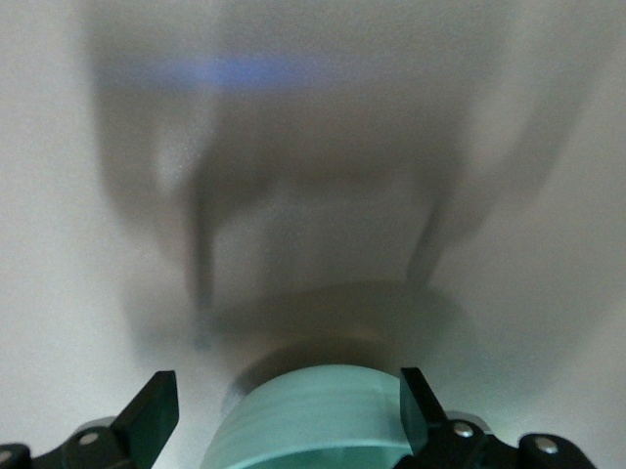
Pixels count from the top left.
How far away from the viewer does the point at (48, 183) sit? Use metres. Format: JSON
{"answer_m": 0.131}

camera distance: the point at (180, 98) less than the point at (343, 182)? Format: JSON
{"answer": true}

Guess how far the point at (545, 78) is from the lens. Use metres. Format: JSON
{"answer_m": 0.121}

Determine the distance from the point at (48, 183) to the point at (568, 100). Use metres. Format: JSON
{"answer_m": 0.181}

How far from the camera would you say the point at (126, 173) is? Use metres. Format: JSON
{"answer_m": 0.131}

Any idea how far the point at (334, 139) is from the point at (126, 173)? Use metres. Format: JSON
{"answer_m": 0.073}

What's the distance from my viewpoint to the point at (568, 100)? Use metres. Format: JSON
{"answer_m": 0.126}

